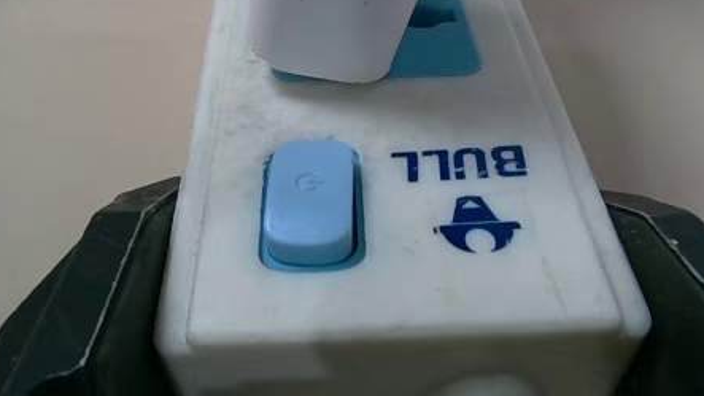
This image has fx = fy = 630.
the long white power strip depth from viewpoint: 68 mm.
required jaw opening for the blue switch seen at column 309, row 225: 11 mm.
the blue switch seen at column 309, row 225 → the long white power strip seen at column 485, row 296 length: 21 mm.
